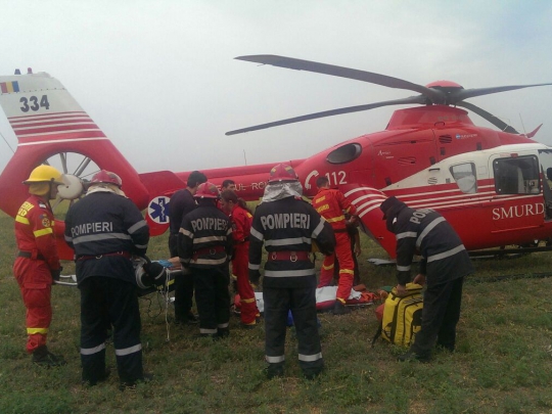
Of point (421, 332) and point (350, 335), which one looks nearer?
point (421, 332)

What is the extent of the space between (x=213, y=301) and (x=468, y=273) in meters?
3.00

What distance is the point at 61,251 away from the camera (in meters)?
7.39

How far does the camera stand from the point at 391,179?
7.49m

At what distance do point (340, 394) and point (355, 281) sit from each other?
3894 mm

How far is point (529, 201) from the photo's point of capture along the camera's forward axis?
7.30 meters

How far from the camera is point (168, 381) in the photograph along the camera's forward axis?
14.8ft

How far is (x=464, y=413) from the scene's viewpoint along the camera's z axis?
138 inches

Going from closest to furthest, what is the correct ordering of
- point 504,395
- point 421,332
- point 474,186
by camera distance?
point 504,395 < point 421,332 < point 474,186

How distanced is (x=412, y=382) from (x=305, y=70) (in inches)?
163

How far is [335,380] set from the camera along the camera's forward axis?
4236 mm

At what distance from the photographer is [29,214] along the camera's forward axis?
496cm

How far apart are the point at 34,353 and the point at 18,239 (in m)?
1.27

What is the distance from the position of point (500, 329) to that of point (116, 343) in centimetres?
435

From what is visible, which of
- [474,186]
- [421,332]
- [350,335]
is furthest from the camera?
[474,186]

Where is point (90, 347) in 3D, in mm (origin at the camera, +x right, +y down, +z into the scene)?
(-1815, 1377, 4474)

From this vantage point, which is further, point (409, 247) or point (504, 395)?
point (409, 247)

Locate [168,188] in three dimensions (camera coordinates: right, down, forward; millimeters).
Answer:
(-1869, -321, 7849)

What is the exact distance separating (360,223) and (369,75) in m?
2.42

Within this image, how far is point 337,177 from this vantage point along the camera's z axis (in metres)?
7.60

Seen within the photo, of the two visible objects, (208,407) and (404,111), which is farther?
(404,111)

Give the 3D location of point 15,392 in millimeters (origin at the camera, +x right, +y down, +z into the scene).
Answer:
(-2467, 1762, 4381)

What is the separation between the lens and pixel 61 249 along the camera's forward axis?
24.3 feet
